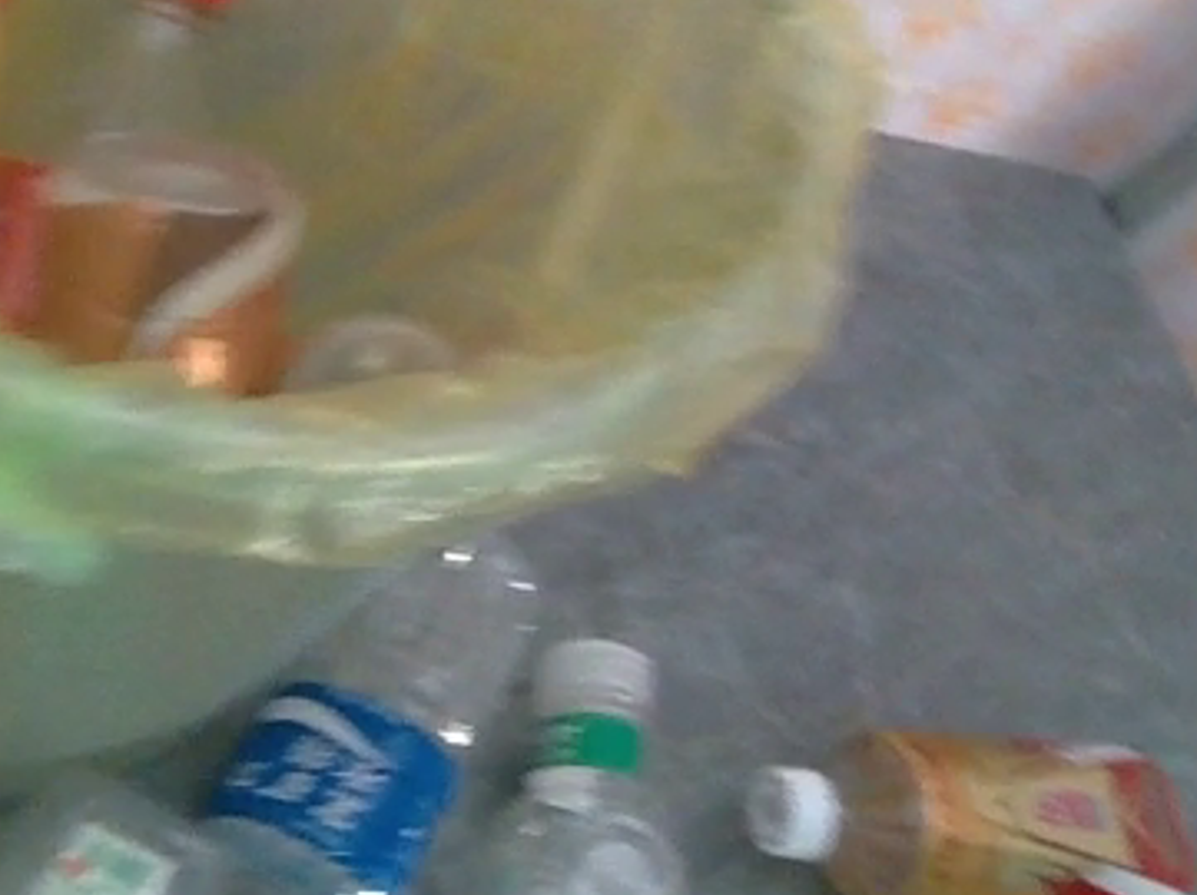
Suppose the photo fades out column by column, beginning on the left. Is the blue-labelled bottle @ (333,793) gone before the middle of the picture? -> Yes.
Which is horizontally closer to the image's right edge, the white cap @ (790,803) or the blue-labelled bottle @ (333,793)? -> The white cap.
